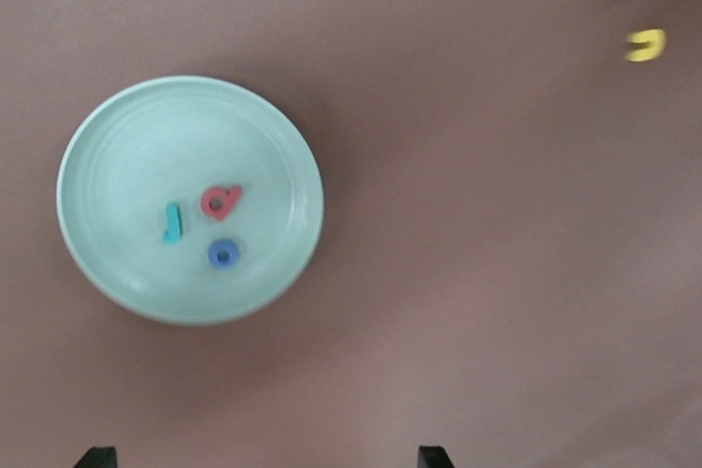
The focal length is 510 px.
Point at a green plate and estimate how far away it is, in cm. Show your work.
Position in the image: (173, 138)
Edge pixels: (58, 199), (322, 199)
Apparent size = 322 - 58 = 264 px
True size ≈ 19.6 cm
Distance from the camera = focal length × true size / apparent size = 510 × 19.6 / 264 = 37.9 cm
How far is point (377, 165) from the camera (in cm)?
42.6
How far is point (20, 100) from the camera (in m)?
0.357
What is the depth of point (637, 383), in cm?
59.6
